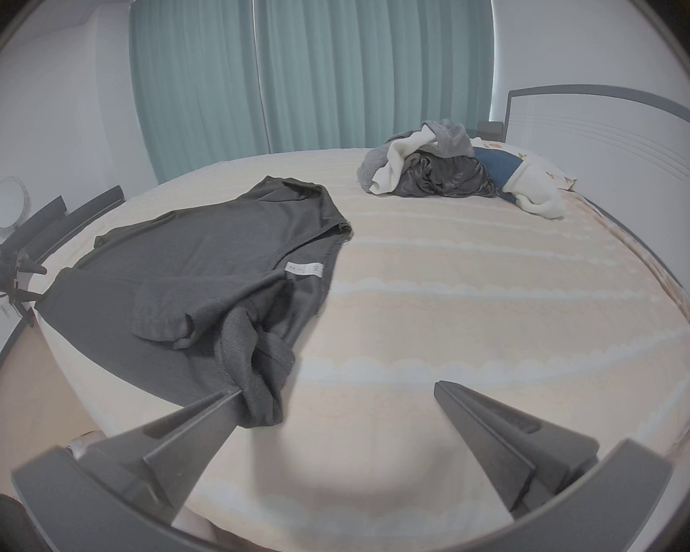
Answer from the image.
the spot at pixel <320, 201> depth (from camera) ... 30 centimeters
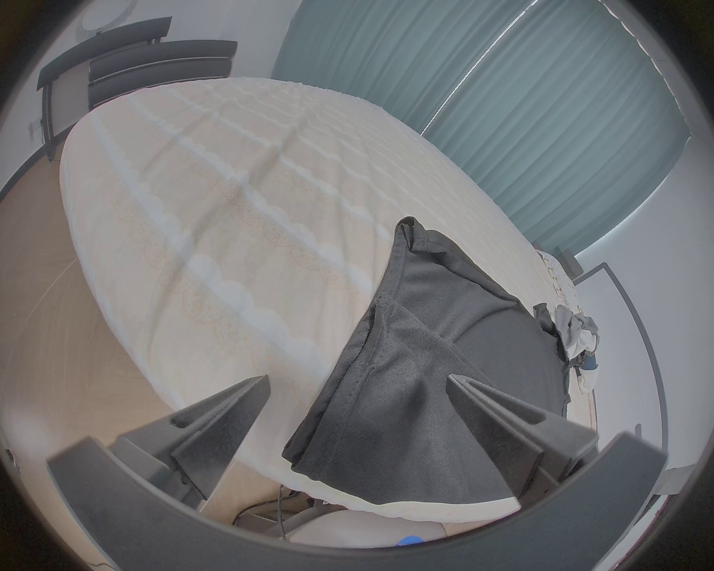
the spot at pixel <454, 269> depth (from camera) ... 23 centimeters
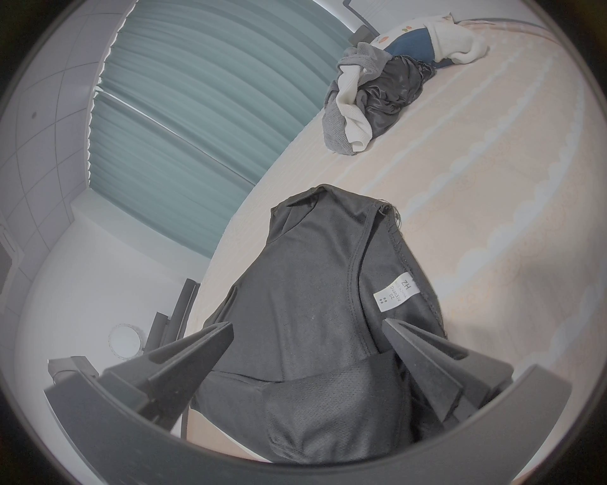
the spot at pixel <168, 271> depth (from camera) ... 200 centimeters
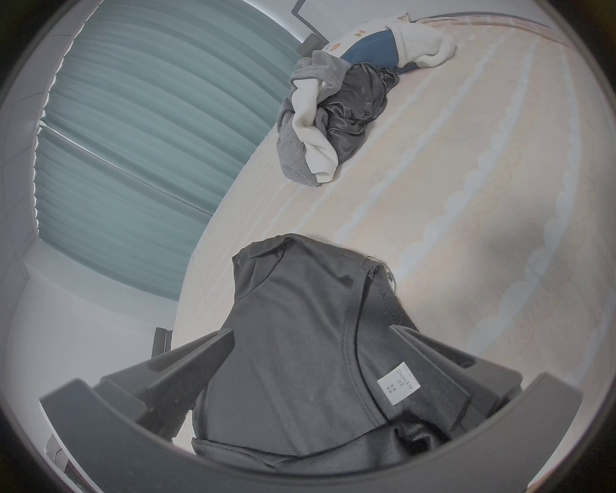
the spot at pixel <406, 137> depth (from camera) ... 17 centimeters
